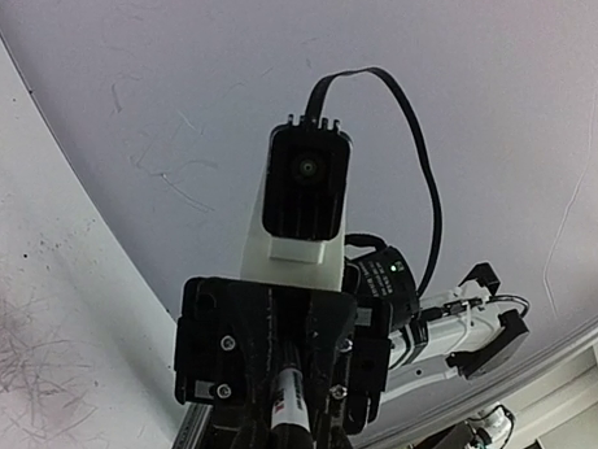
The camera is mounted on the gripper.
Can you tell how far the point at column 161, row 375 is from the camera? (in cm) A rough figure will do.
I'd say 56 cm.
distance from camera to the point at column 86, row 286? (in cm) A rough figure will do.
About 52 cm from the camera.
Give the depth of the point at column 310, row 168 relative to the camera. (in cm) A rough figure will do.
The point at column 310, row 168 sits about 20 cm away.
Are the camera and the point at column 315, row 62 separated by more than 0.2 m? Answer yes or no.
yes
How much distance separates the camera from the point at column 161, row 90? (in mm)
About 613 mm.
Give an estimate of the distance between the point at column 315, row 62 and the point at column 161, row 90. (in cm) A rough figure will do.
About 23 cm.
